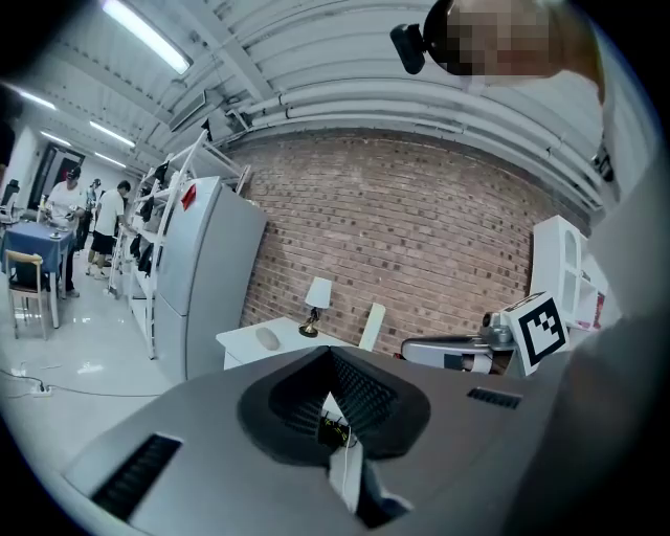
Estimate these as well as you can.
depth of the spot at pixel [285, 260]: 1.237 meters
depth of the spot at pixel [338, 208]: 1.164 meters
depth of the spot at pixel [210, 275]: 0.877 meters
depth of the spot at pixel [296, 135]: 1.386 meters
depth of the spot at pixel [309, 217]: 1.222 meters
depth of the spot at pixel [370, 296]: 1.041 meters
